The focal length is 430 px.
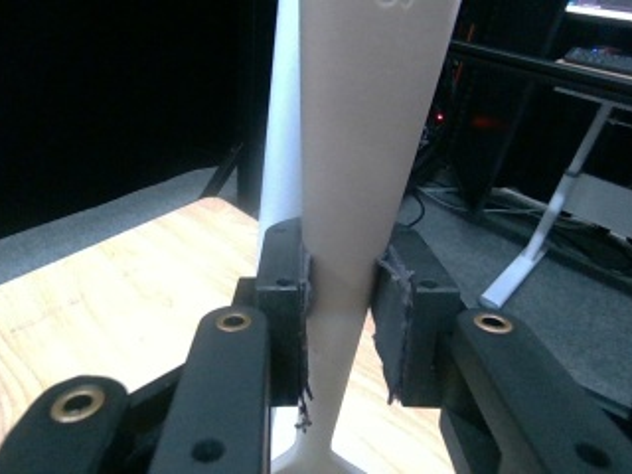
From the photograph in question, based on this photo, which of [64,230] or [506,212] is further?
[506,212]

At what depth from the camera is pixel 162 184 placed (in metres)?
1.659

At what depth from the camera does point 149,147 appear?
1522 mm

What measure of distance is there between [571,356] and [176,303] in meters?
1.238

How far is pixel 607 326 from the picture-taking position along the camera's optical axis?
1.410m

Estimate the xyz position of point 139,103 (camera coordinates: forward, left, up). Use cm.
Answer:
(141.8, 59.8, 45.1)

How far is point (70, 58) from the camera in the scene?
46.84 inches

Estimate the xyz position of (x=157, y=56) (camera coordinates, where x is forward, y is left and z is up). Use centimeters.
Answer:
(139.6, 52.9, 60.1)

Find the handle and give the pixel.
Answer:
(362, 149)

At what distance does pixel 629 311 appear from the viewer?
4.863 feet

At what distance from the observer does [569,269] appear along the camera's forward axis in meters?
1.640

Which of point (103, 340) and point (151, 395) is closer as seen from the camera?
point (151, 395)

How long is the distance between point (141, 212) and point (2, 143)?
472mm

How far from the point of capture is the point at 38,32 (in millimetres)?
1105

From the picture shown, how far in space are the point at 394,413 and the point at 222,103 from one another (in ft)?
5.047

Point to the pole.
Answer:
(279,149)

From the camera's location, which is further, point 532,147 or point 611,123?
point 532,147

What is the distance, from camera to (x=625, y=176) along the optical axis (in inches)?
62.99

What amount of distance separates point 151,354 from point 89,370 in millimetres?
58
